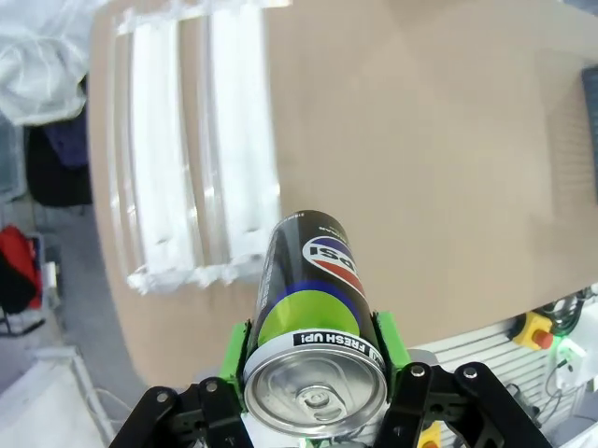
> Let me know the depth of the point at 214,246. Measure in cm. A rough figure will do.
~43 cm.
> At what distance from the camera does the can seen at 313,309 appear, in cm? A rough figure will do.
~12 cm.
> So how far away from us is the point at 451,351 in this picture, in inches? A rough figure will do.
~26 in.
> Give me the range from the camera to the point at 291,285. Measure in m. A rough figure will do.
~0.14 m.
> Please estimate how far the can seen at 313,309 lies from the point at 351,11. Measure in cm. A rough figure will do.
~46 cm.
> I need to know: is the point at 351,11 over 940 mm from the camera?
No.
